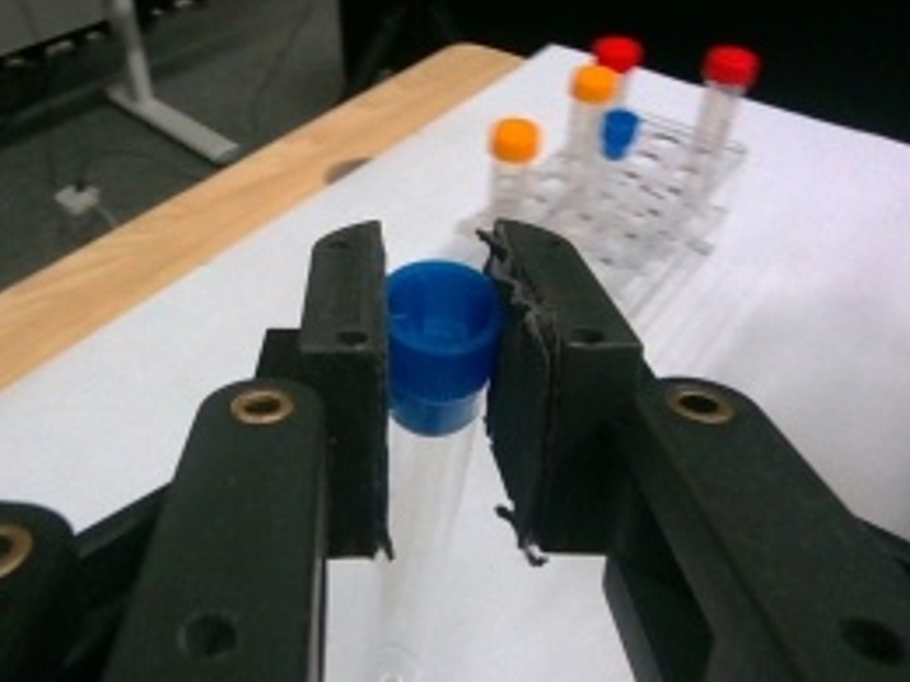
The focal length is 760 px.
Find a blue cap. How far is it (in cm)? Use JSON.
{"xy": [442, 295], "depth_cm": 9.4}
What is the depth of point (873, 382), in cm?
36.5
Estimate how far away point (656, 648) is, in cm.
6.5
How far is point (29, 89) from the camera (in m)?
2.027
